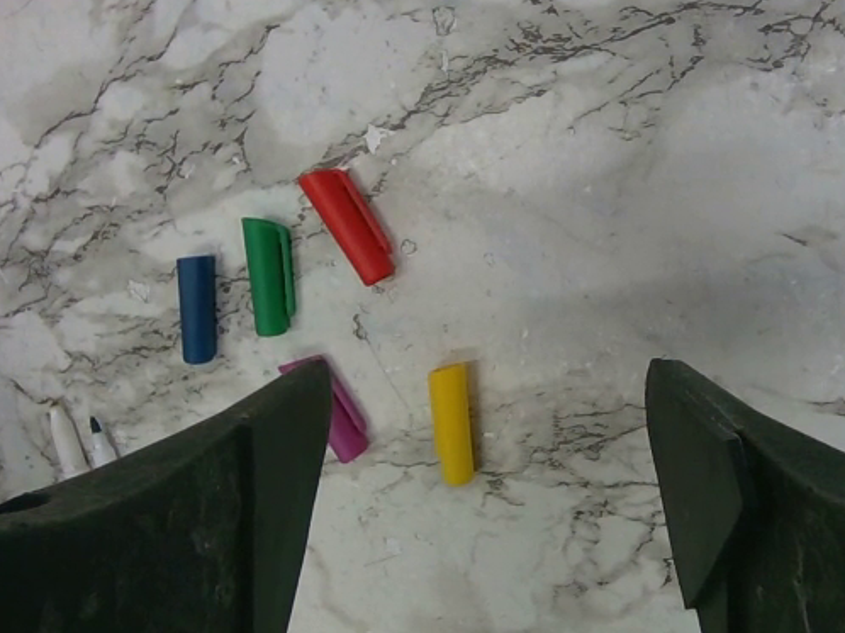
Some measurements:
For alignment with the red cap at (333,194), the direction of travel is left.
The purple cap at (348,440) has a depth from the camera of 24 cm.
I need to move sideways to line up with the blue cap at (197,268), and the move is 11 cm to the left.
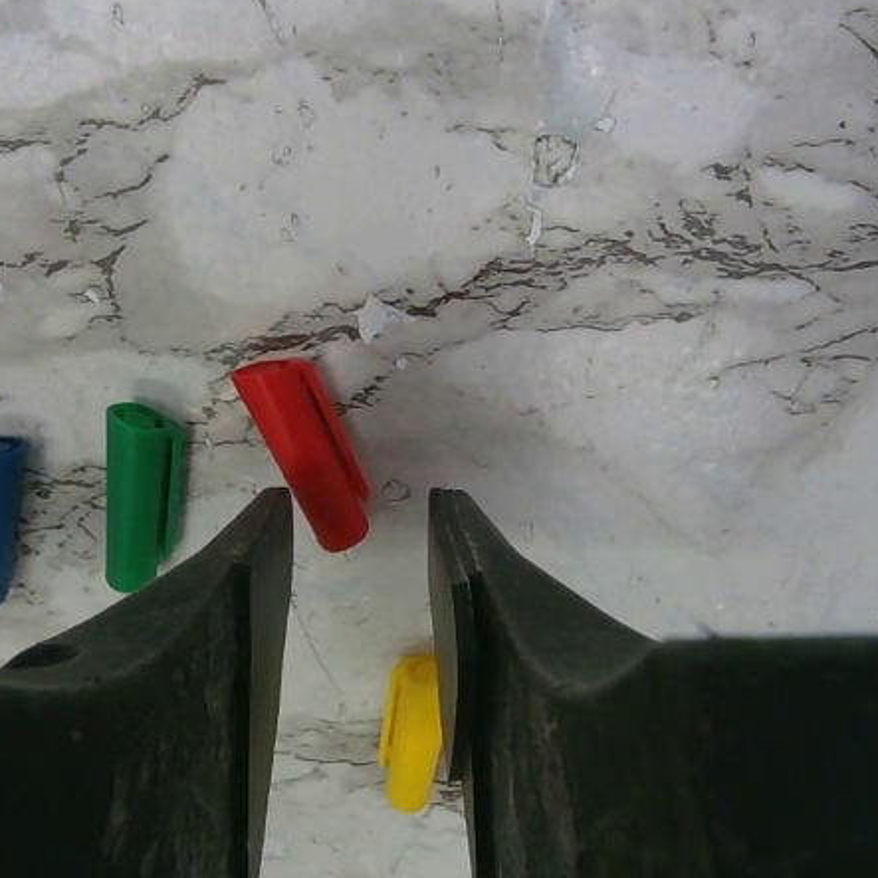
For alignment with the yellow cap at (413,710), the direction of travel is right.
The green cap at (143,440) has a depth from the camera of 15 cm.
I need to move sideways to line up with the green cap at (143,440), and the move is 4 cm to the left.
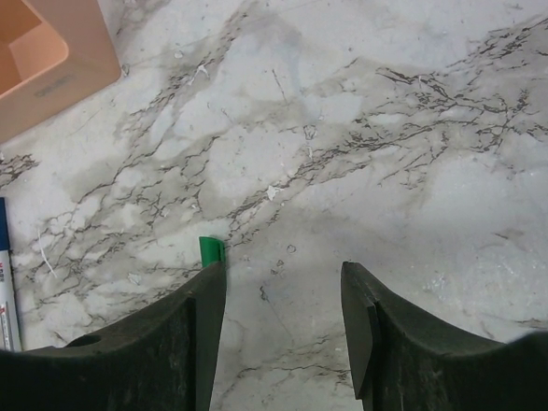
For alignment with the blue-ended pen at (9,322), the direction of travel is left.
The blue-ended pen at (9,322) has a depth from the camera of 29 cm.
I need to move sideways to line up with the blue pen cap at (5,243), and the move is 22 cm to the left.
